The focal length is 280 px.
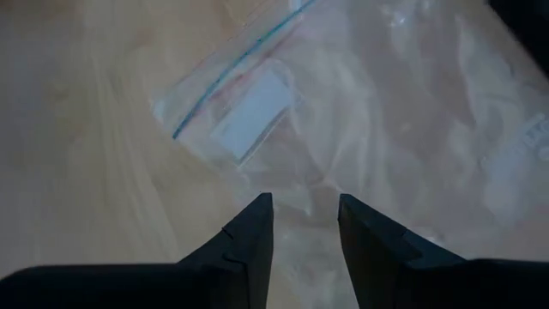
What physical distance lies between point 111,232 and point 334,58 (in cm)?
16.1

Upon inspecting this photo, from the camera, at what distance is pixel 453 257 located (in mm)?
57

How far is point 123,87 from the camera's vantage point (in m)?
0.17

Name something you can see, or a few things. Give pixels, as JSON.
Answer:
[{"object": "clear bag", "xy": [250, 95]}]

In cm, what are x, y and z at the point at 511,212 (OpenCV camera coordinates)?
(11.4, 2.8, 13.4)

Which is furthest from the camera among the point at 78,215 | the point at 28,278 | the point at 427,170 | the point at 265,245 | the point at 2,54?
the point at 2,54

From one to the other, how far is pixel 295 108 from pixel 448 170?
85 mm

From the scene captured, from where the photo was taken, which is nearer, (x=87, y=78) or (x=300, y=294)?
(x=300, y=294)

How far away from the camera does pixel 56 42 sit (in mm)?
181

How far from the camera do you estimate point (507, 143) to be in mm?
138

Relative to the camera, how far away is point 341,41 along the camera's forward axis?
156 millimetres

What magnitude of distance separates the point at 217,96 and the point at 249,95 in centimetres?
1.9

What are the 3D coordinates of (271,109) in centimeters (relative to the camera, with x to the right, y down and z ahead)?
(-0.3, -2.6, 15.6)

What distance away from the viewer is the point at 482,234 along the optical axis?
0.14 meters

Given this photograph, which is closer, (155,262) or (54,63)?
(155,262)

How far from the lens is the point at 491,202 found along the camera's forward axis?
0.14 m

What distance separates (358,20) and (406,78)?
0.141ft

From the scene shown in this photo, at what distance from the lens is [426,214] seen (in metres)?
0.14
